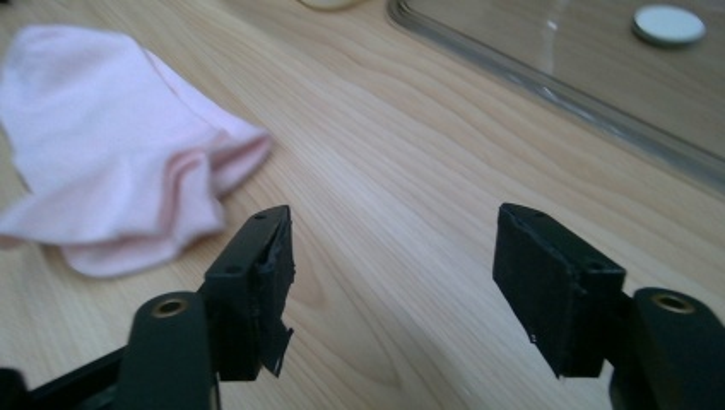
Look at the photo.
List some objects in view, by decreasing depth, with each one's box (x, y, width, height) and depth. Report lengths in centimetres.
white round lid: [634, 5, 72, 41], 22.2 cm
clear plastic tray: [388, 0, 337, 191], 21.5 cm
pink cloth: [0, 26, 272, 251], 16.6 cm

